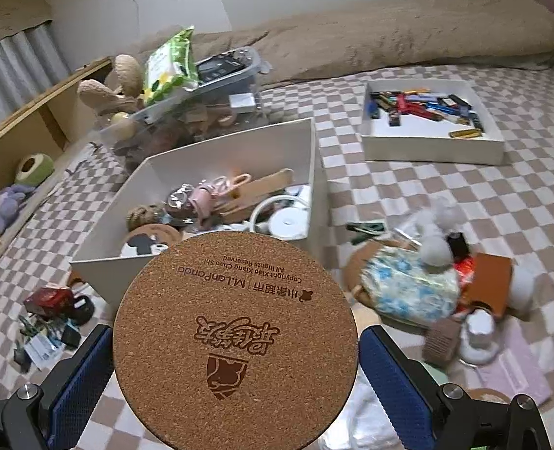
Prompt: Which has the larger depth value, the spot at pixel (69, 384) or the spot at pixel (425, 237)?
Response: The spot at pixel (425, 237).

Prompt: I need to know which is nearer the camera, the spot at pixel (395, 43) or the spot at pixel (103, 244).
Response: The spot at pixel (103, 244).

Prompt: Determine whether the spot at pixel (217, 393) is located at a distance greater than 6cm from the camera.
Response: Yes.

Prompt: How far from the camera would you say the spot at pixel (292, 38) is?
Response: Approximately 92cm.

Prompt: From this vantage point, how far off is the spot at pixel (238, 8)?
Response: Approximately 103cm.

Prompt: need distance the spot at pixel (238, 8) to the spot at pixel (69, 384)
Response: Approximately 137cm.

